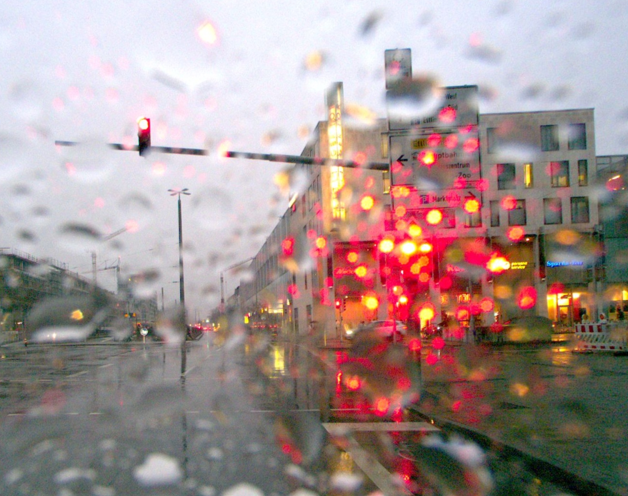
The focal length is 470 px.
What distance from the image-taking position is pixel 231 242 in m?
56.4

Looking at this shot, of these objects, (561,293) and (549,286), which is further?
(561,293)

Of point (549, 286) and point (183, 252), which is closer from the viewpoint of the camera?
point (183, 252)

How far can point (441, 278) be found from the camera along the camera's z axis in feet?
157

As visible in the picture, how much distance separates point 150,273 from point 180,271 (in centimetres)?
662

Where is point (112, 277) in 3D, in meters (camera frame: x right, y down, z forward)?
(-16.86, 2.20, 36.51)

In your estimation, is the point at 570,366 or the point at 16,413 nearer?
the point at 16,413

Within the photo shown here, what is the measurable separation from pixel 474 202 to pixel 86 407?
9.39 metres

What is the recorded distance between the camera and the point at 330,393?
4453 centimetres

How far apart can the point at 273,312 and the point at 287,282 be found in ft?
13.1

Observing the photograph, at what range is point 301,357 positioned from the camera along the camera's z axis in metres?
55.7

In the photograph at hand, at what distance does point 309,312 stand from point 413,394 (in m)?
47.2

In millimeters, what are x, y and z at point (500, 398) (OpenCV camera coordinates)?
(3267, 2713, 8842)

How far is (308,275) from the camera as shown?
176 ft

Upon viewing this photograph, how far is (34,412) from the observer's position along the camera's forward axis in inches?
275

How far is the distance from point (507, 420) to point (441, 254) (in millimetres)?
42695

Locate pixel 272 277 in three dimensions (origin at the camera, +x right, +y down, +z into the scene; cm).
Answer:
(-528, 349, 5697)

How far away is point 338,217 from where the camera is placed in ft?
38.2

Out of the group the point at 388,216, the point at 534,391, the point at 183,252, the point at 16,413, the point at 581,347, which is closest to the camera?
the point at 16,413

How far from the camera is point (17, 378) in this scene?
1136 cm

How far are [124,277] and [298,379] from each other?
26554 millimetres

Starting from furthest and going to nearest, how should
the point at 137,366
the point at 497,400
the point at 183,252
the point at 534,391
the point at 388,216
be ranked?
the point at 183,252 → the point at 137,366 → the point at 388,216 → the point at 534,391 → the point at 497,400

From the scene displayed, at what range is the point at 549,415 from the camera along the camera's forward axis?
732cm
